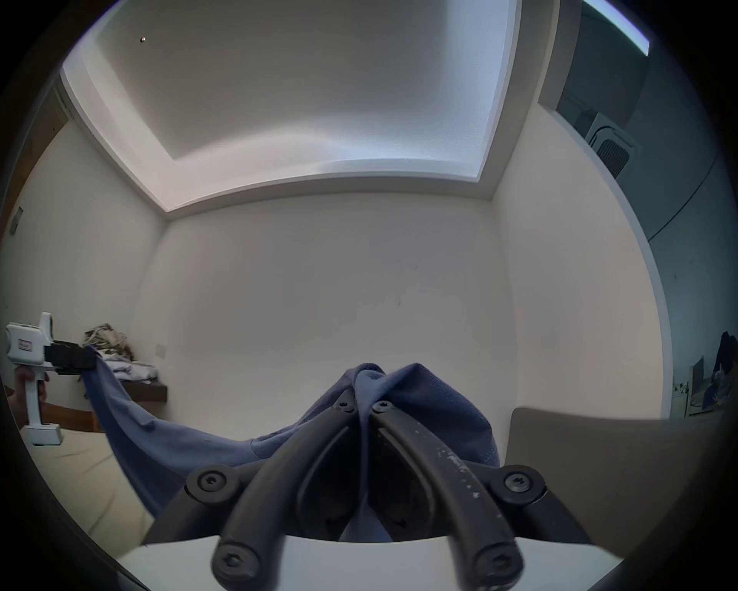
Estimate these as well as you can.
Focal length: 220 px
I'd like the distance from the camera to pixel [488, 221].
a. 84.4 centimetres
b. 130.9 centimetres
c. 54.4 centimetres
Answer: b
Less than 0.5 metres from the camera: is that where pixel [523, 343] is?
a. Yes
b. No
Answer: b
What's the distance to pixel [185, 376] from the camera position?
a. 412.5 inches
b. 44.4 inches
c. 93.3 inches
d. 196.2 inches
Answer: b
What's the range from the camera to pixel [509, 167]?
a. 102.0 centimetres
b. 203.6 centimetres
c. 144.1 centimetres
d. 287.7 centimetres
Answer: a
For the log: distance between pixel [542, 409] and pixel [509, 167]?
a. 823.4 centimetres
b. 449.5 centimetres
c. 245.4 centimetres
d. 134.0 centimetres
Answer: d
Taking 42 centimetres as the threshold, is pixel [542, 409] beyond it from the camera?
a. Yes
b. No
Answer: a
